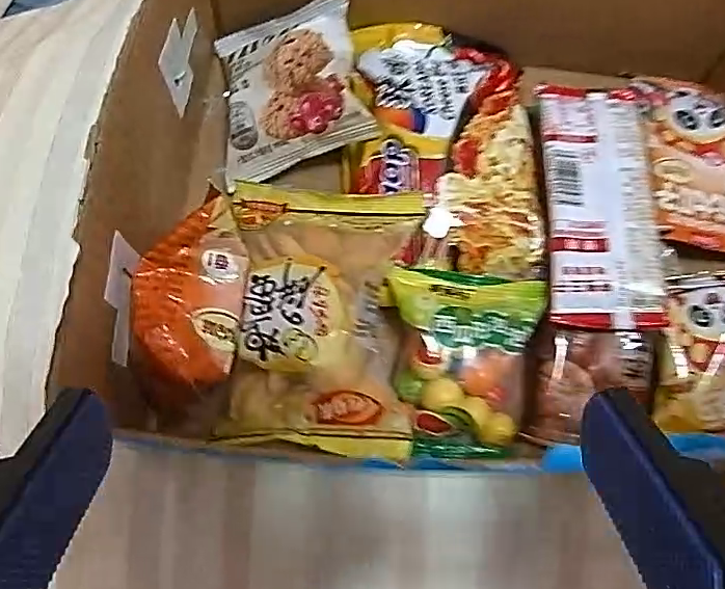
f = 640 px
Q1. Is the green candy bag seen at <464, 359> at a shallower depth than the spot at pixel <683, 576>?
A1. No.

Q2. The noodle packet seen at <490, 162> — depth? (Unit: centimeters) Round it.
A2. ~30 cm.

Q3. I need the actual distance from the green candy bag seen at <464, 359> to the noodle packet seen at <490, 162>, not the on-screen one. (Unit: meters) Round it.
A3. ~0.10 m.

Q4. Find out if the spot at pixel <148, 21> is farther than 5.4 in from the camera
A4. Yes.

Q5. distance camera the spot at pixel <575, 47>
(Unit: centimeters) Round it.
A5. ~34 cm.

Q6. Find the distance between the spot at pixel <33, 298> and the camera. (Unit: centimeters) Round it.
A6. ~29 cm.

